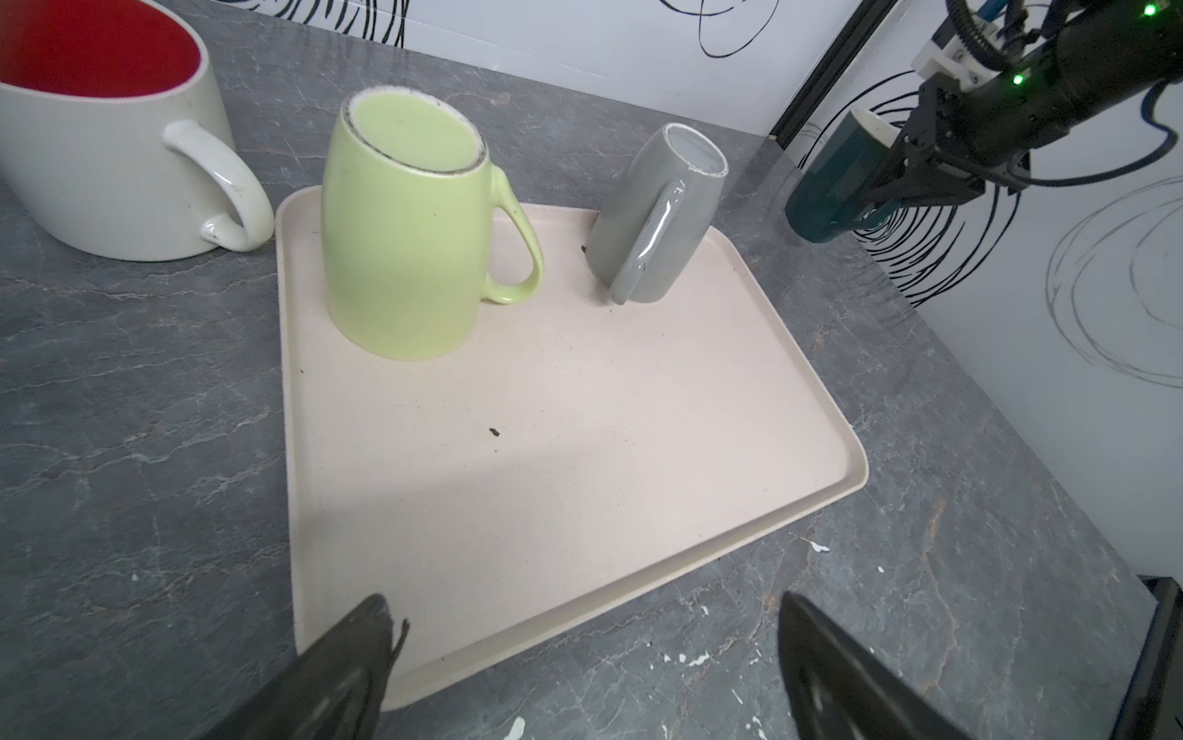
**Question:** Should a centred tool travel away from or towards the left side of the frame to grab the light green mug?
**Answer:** Towards.

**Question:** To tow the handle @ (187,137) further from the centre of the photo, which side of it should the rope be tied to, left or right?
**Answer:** Left.

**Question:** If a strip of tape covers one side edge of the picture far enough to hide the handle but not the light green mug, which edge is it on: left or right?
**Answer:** Left.

